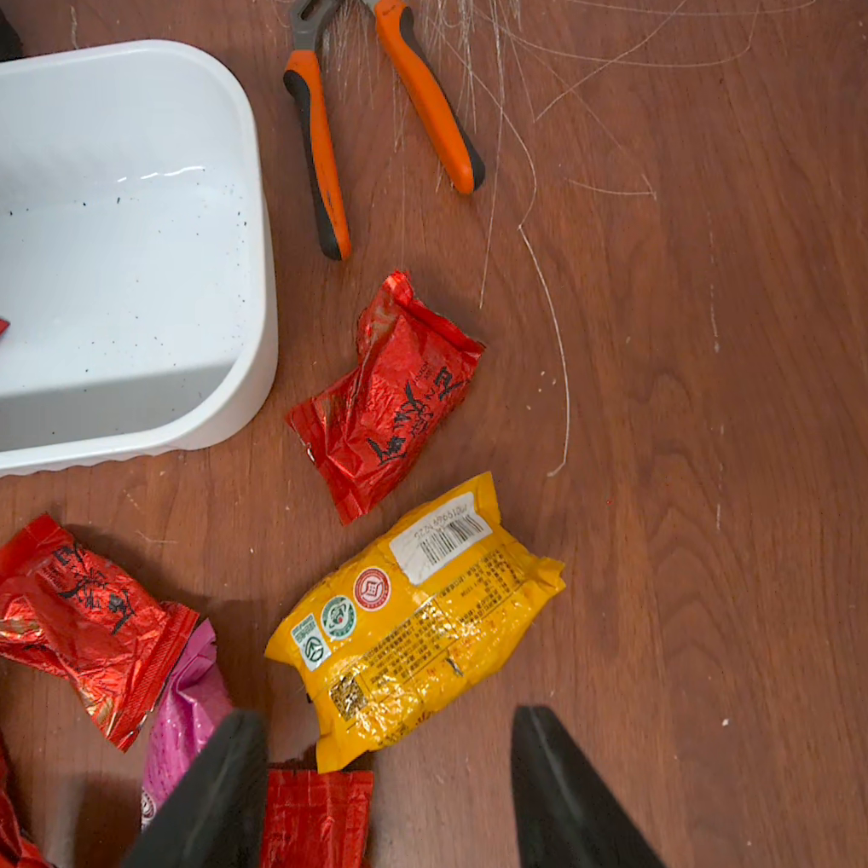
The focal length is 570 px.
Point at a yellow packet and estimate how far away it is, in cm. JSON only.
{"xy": [415, 616], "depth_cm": 22.2}
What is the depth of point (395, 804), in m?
0.235
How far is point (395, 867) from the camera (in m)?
0.230
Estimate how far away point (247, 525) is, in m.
0.261
